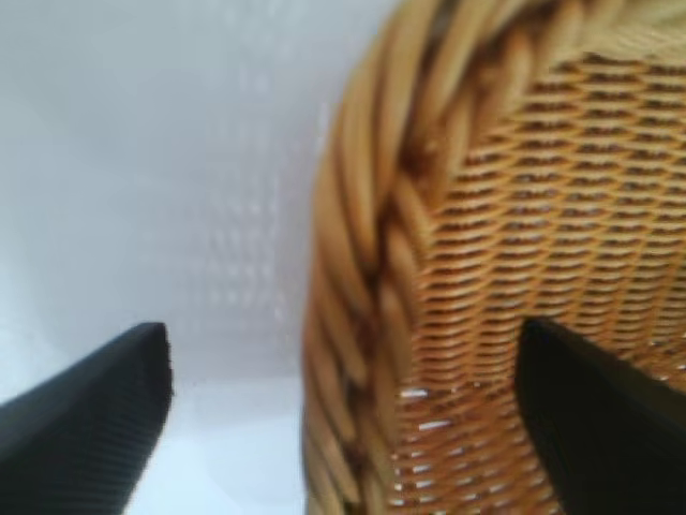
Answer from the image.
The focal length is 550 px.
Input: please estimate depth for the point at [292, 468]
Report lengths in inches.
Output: 8.8 inches.
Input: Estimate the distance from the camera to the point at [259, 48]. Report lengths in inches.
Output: 5.5 inches.
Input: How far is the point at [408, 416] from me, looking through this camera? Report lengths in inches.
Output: 8.1 inches.
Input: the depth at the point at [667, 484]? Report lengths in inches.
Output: 2.8 inches.
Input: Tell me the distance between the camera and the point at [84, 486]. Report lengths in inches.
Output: 3.4 inches.
